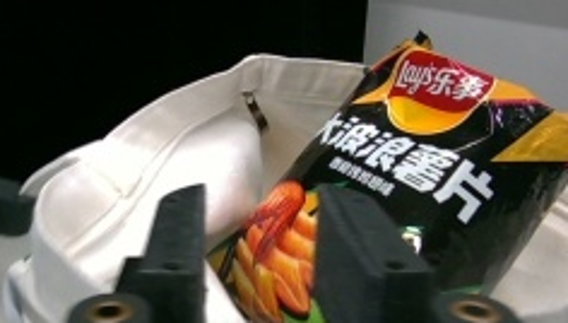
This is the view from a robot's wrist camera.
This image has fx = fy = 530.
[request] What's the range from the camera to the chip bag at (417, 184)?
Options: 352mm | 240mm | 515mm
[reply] 240mm
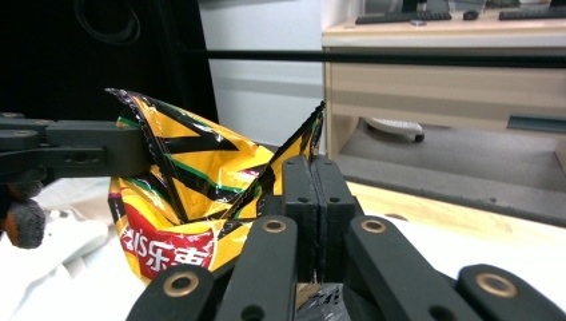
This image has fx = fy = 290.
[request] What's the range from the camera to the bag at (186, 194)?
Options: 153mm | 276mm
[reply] 153mm
